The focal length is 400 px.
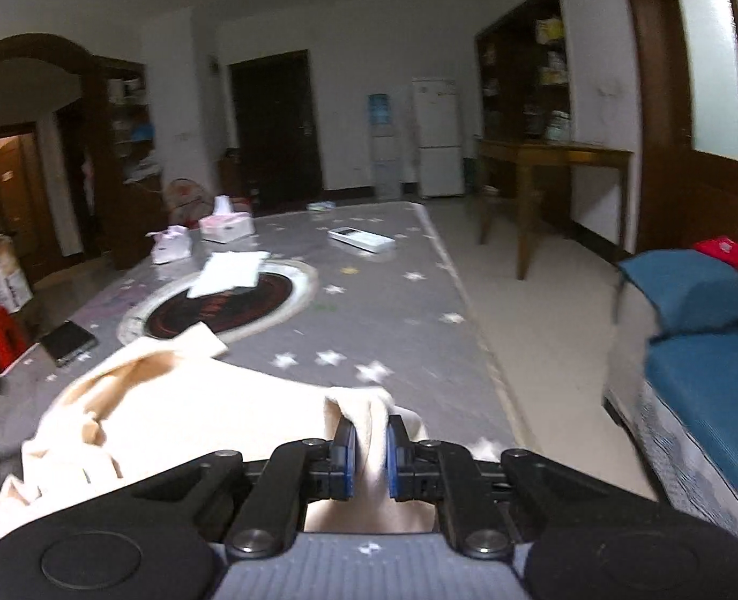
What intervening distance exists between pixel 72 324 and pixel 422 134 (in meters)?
4.288

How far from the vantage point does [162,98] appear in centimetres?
349.9

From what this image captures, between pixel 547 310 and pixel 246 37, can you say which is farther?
pixel 246 37

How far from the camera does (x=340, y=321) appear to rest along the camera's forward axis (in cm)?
45.5

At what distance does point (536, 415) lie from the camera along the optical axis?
119.9cm

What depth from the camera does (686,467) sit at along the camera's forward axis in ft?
2.029

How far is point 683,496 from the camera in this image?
60.7cm

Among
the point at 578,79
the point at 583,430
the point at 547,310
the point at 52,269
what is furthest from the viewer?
the point at 52,269

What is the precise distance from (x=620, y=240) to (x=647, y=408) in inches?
67.65

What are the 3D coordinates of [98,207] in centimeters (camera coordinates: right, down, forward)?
(-266.4, -96.6, 321.1)

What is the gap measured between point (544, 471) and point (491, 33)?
16.004 ft

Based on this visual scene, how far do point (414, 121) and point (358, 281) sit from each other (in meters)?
4.216

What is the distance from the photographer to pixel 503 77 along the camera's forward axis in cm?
369.5

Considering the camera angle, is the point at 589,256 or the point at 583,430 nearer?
the point at 583,430

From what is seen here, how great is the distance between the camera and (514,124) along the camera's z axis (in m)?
3.945

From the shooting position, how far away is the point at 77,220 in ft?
12.770

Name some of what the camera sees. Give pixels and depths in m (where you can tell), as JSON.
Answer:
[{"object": "cream garment", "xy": [171, 401]}, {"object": "grey star-patterned table cover", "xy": [370, 305], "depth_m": 0.485}]

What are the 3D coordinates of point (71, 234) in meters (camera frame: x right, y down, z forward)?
(-3.749, -0.907, 3.959)
